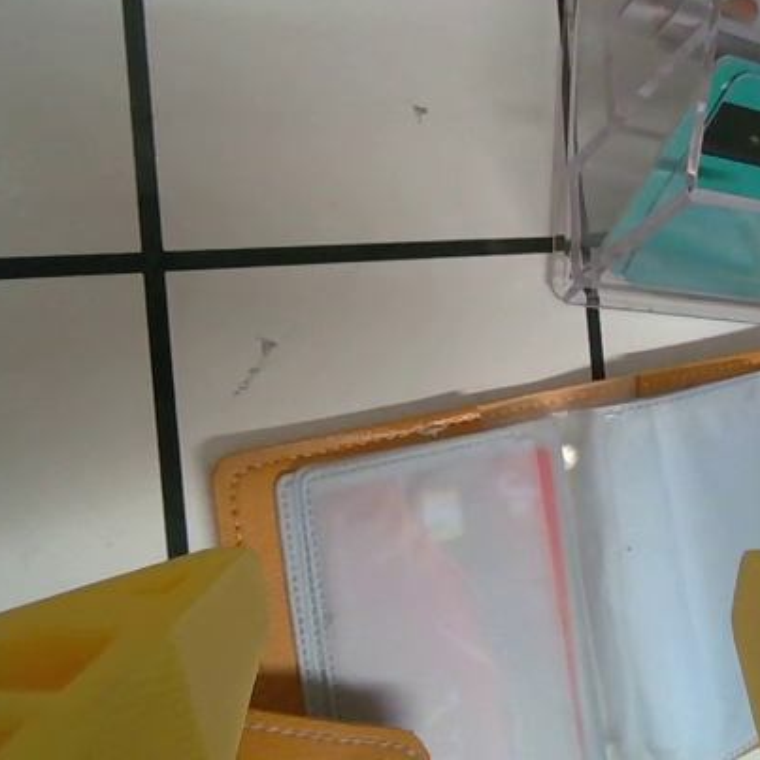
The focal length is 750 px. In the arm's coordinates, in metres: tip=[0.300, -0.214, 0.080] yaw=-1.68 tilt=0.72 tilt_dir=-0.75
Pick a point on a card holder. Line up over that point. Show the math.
Card holder: at (719, 478)
Going straight down, the gripper lands at: (342, 502)
Gap right in the picture ≈ 0.092 m
Gap up in the picture ≈ 0.001 m
Picture right, in the arm's axes = (cos(yaw), sin(yaw)) = (cos(-1.68), sin(-1.68)) = (-0.109, -0.994)
Picture up, in the arm's axes = (-sin(yaw), cos(yaw)) = (0.994, -0.109)
Move = gap right × picture right + gap up × picture up = 0.092 × (-0.109, -0.994) + 0.001 × (0.994, -0.109) = (-0.009, -0.092) m
New position = tip + move = (0.300, -0.214) + (-0.009, -0.092) = (0.291, -0.306) m
Length of the move = √((-0.009)² + (-0.092)²) = 0.092 m
Lined up before the move (within 0.02 m)? 0.092 ≥ 0.02, so no
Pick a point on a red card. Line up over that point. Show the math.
Red card: at (549, 572)
Going straight down, the gripper lands at: (342, 502)
Gap right in the picture ≈ 0.046 m
Gap up in the picture ≈ -0.018 m
Picture right, in the arm's axes = (cos(yaw), sin(yaw)) = (cos(-1.68), sin(-1.68)) = (-0.109, -0.994)
Picture up, in the arm's axes = (-sin(yaw), cos(yaw)) = (0.994, -0.109)
Move = gap right × picture right + gap up × picture up = 0.046 × (-0.109, -0.994) + (-0.018) × (0.994, -0.109) = (-0.023, -0.044) m
New position = tip + move = (0.300, -0.214) + (-0.023, -0.044) = (0.277, -0.258) m
Length of the move = √((-0.023)² + (-0.044)²) = 0.050 m
Lined up before the move (within 0.02 m)? 0.050 ≥ 0.02, so no
